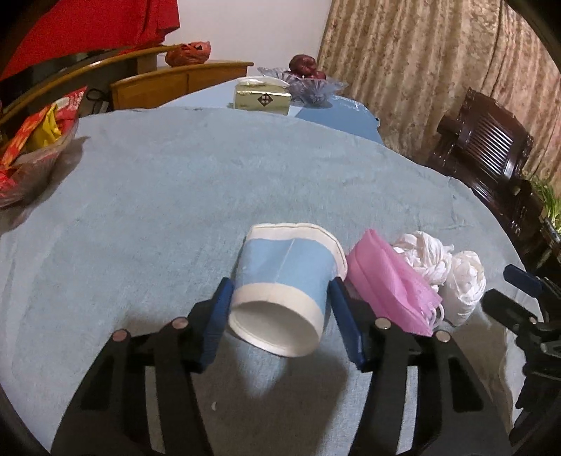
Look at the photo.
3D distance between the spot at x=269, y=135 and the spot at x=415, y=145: 197.0 centimetres
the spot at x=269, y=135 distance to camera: 31.3 centimetres
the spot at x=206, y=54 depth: 83.7 centimetres
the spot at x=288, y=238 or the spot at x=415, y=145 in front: the spot at x=288, y=238
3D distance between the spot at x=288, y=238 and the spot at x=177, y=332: 8.6 centimetres
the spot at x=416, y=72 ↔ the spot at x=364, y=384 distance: 222.7 centimetres
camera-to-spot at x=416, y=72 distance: 126.0 centimetres
